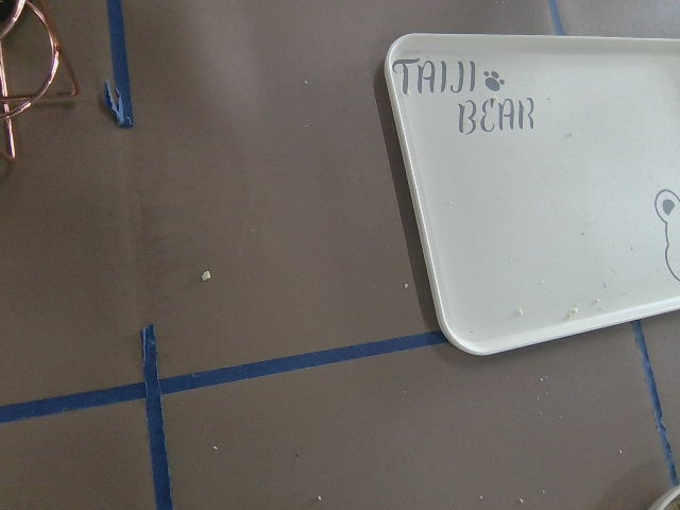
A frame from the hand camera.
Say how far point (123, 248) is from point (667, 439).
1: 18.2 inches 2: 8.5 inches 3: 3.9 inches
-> 1
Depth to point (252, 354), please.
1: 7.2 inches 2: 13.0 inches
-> 2
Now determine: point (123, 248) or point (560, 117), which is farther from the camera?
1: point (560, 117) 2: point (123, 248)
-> 1
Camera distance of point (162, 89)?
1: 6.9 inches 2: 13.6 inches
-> 2
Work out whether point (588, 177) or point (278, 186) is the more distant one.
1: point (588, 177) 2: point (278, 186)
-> 1
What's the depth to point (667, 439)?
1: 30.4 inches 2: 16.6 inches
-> 2
